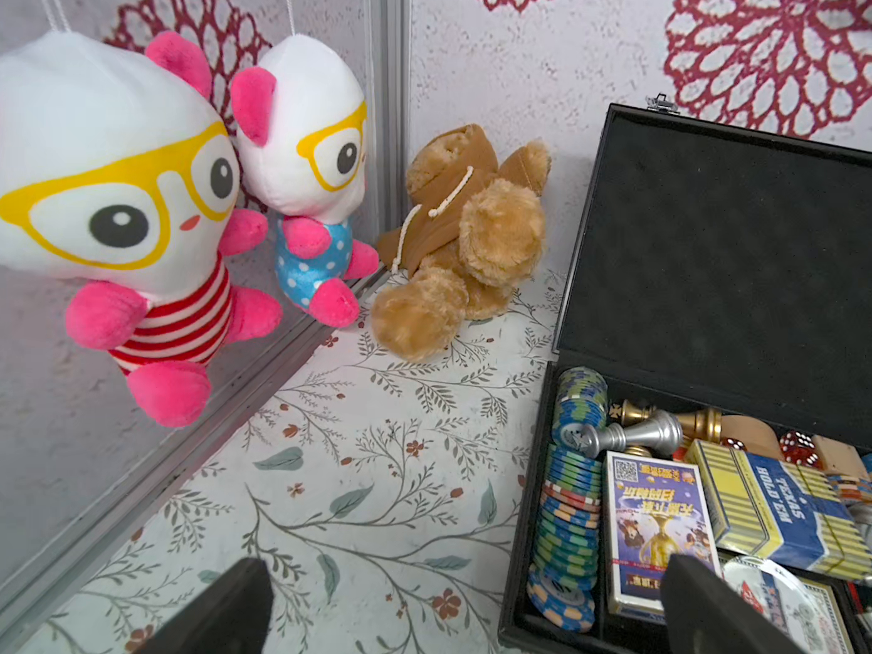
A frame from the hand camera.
Q1. What about the slim black case at <772, 266>, within 30 inches of the jaw tips? (Y/N)
A1. Y

